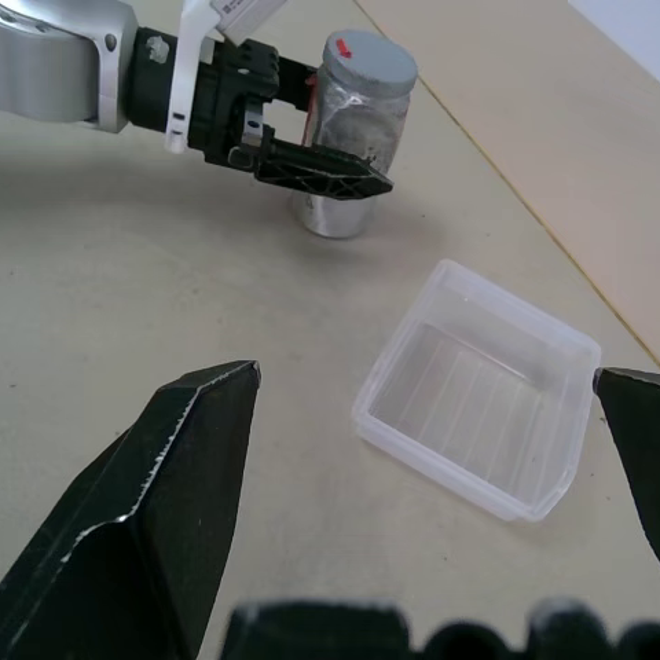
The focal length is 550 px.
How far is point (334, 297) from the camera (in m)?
0.320
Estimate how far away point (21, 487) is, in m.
0.212
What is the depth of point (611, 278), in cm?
41.2
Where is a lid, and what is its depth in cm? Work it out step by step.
Location: (369, 62)
Opposite edges: (325, 49), (415, 79)
Size in pixels = sqrt((415 - 325)**2 + (79 - 49)**2) = 95 px
Actual size ~ 4.8 cm
Distance from the camera = focal length * actual size / size in pixels = 550 * 4.8 / 95 = 27.8 cm
